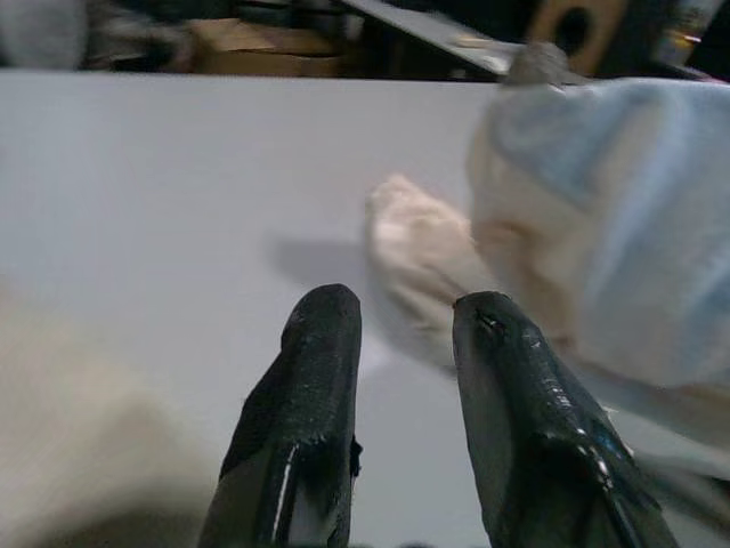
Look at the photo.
Assess if pixel (338, 292) is at a larger distance from the camera than pixel (574, 380). Answer: yep
what depth is pixel (353, 392) at
Use millimetres. Answer: Looks like 74 millimetres.
What's the camera's distance to pixel (335, 300) (millimetres)? Answer: I'd say 87 millimetres.
Checking: how far is pixel (653, 90) from my camera right now (millimetres)? Answer: Approximately 206 millimetres.
Please report the distance between the lens and pixel (518, 363). Use millimetres. Answer: About 69 millimetres from the camera.
Looking at this photo, what's the depth of pixel (562, 370) (millimetres)? Answer: 69 millimetres from the camera.
If you stretched a string from pixel (653, 90) straight to pixel (574, 380), how long would it be (millimetres)? Answer: It's about 194 millimetres.
